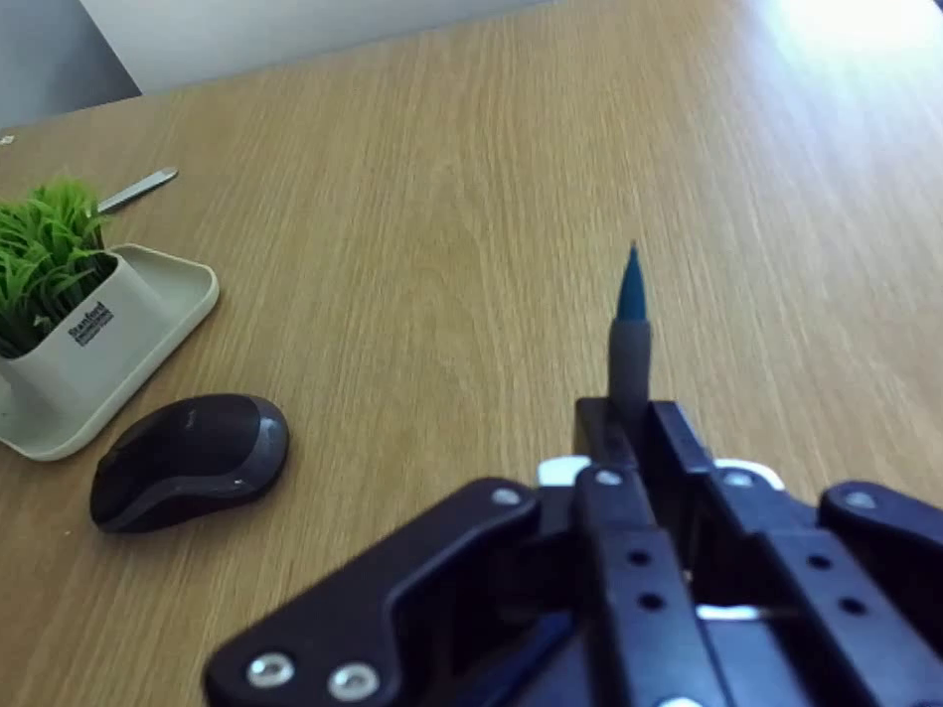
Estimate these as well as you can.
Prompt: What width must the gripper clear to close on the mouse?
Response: About 5.4 centimeters

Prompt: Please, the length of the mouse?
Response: About 9.3 centimeters

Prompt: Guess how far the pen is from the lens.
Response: About 15.6 centimeters

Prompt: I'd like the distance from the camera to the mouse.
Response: About 31.8 centimeters

